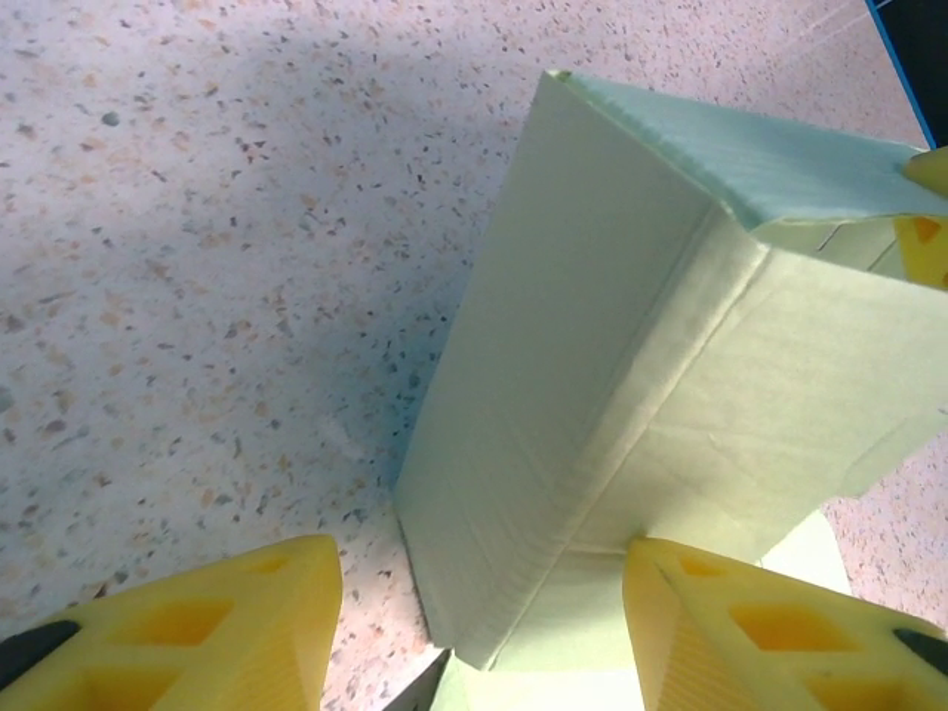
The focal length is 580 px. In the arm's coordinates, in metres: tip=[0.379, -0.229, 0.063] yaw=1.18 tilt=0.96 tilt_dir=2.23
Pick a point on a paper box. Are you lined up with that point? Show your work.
Paper box: pixel (696, 351)
Spot straight below the gripper: (354, 558)
Gap right in the image ≈ 0.000 m
Gap up in the image ≈ 0.025 m
Image right, in the arm's axes = (cos(yaw), sin(yaw)) = (cos(1.18), sin(1.18)) = (0.381, 0.925)
Image up, in the arm's axes = (-sin(yaw), cos(yaw)) = (-0.925, 0.381)
Move = gap right * image right + gap up * image up = 0.000 * (0.381, 0.925) + 0.025 * (-0.925, 0.381) = (-0.023, 0.010) m
Goal = tip + move = (0.379, -0.229) + (-0.023, 0.010) = (0.356, -0.219) m
Distance to move = sqrt((-0.023)^2 + 0.010^2) = 0.025 m
Lined up (within 0.02 m)? 0.025 >= 0.02, so no
